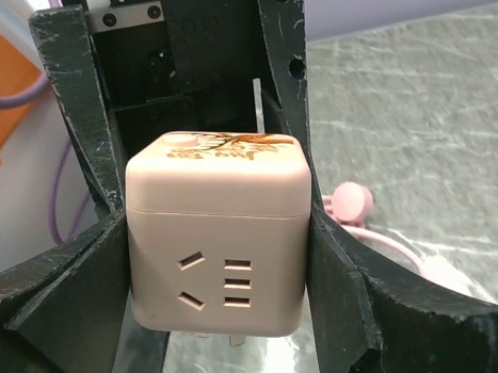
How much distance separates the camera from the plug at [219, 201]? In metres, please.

~0.122 metres

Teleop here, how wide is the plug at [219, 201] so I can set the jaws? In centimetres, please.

~5.4 centimetres

